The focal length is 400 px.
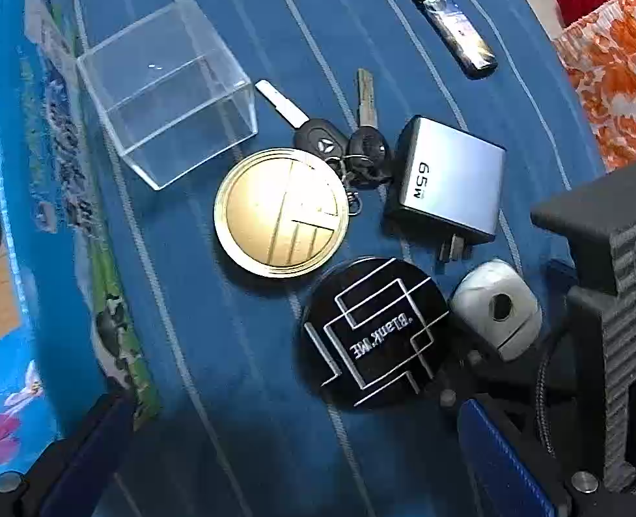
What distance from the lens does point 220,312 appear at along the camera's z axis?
200 mm

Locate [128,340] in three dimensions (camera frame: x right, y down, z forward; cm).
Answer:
(-8.9, 3.8, 17.0)

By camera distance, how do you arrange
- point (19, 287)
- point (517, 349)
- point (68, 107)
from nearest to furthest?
point (19, 287) → point (68, 107) → point (517, 349)

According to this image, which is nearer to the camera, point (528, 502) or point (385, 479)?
point (528, 502)

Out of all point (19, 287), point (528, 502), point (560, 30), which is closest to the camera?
point (528, 502)

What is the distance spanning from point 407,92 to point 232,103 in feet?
0.374

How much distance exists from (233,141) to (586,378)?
190 millimetres

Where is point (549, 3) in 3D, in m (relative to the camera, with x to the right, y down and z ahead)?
(0.904, -0.991, 1.118)

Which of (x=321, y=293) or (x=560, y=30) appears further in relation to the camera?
(x=560, y=30)

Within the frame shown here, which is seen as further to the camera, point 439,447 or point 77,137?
point 439,447

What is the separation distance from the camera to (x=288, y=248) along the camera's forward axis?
18.1cm

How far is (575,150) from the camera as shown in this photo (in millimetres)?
233

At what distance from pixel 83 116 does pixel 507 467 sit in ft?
0.826

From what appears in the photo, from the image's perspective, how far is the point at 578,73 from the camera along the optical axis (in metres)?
0.501

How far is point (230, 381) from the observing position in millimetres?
197

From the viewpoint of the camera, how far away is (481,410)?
9.7cm

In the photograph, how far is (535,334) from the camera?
0.199m

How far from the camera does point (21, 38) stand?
0.359ft

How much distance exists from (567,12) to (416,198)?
5.097ft

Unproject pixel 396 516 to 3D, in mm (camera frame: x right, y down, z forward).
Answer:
(49, 153, 200)

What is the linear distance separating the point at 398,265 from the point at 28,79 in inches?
7.37

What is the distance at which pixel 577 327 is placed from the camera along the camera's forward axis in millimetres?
94

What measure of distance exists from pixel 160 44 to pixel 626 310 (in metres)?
0.195
